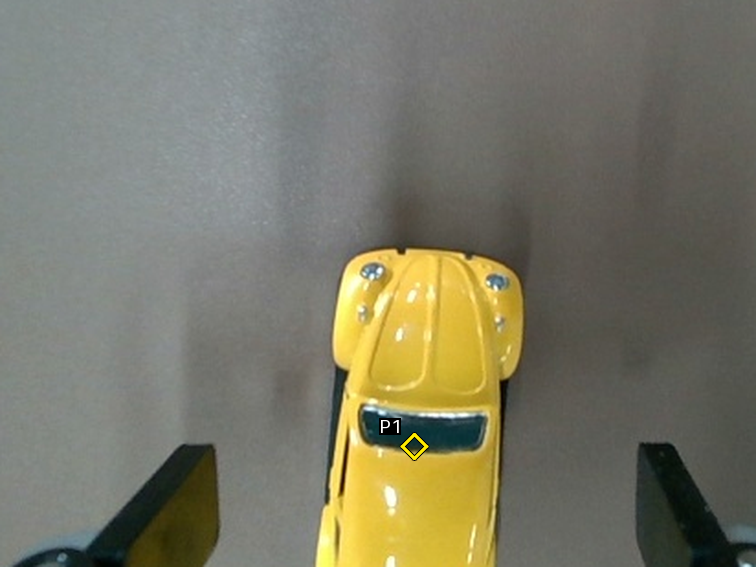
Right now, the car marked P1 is 0.006 m from the gripper tips.
